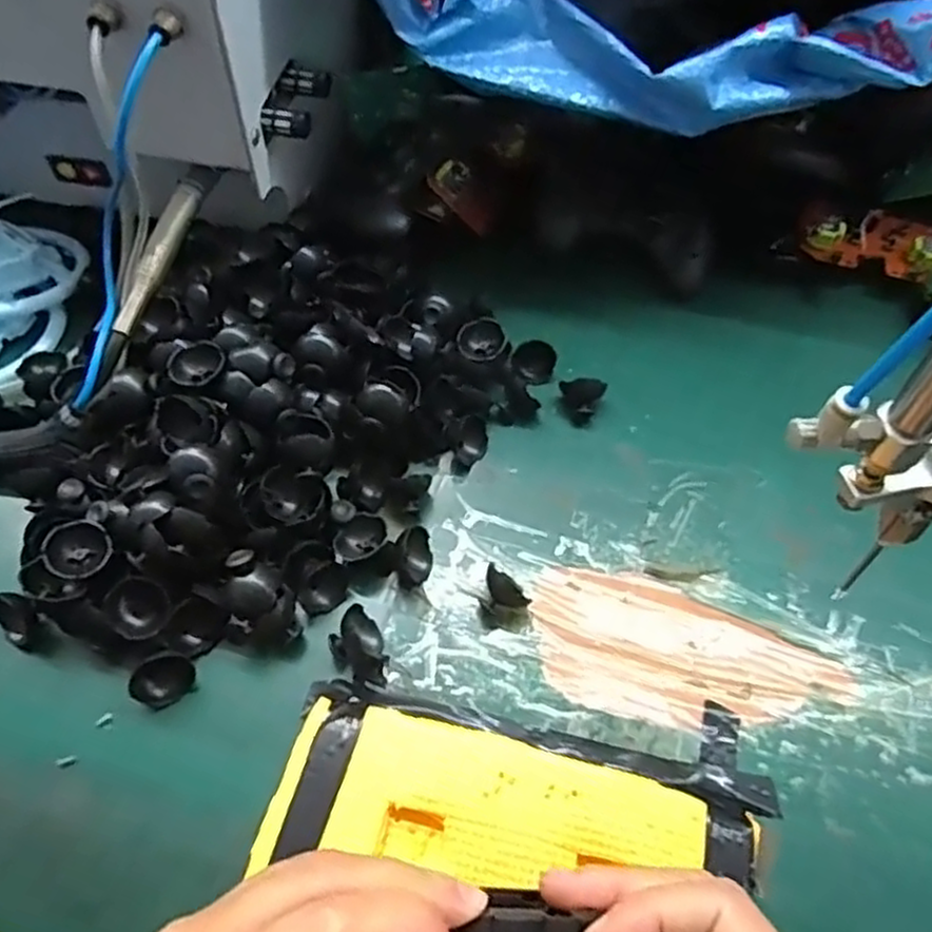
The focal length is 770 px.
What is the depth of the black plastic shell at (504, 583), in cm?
37.3
